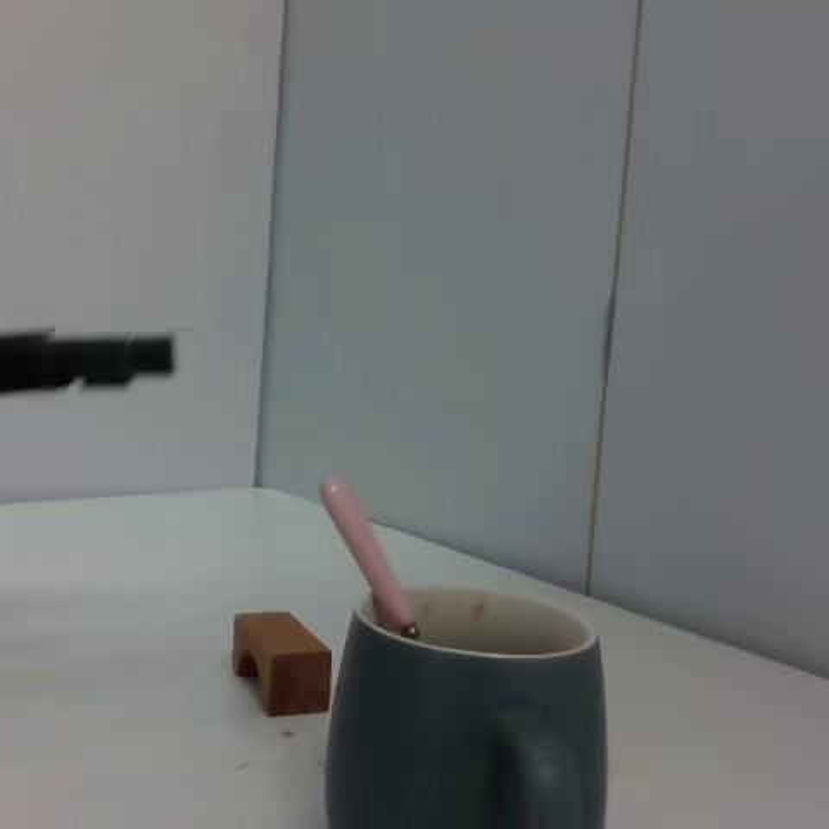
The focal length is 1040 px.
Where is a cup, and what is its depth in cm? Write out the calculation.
Location: (470, 726)
Edge pixels: (334, 708), (603, 708)
Size in the image = 603 - 334 = 269 px
Real size: about 8.3 cm
Depth = focal length * real size / size in the image = 1040 * 8.3 / 269 = 32.1 cm
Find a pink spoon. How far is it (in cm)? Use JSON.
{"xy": [377, 569], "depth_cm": 35.7}
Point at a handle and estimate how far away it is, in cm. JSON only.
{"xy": [550, 778], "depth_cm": 27.8}
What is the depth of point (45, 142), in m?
0.87
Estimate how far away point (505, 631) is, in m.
0.36
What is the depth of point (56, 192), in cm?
87.8
